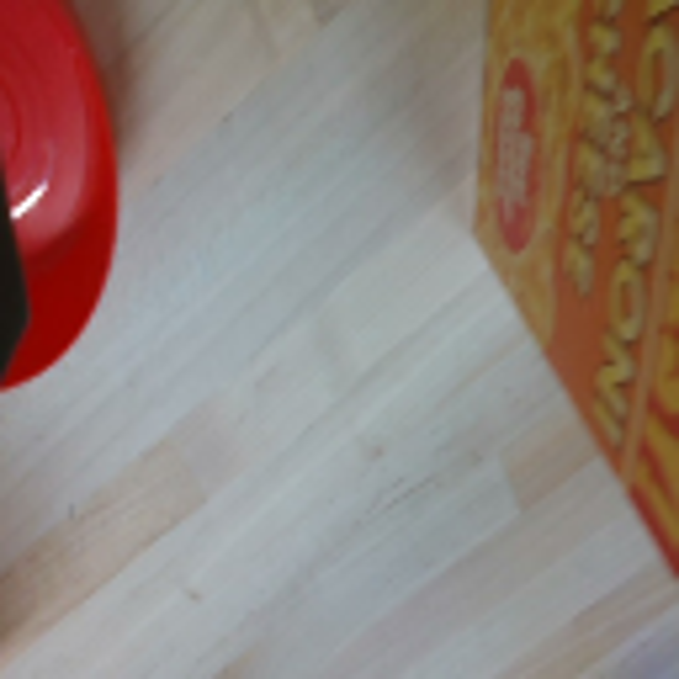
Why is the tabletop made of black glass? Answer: It isn't; it looks like pale wood.
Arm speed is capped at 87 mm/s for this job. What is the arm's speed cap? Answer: 87 mm/s
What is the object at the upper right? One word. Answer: Box
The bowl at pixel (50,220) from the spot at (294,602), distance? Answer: approx. 0.192 meters
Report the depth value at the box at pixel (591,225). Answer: approx. 0.195 meters
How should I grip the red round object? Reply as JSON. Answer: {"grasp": "pinch the rim", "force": "gentle", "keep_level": true}
